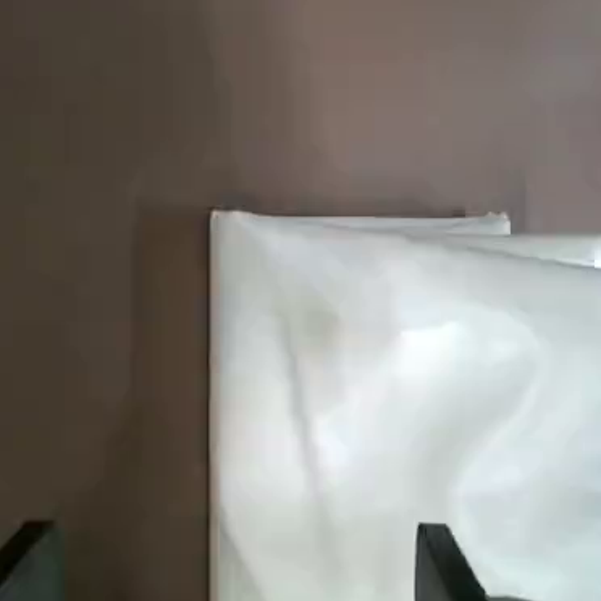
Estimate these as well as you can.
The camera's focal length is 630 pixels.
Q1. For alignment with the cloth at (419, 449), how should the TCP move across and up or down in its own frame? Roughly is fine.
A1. right: 6 cm, up: 0 cm

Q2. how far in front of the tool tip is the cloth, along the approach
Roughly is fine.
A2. 6 cm

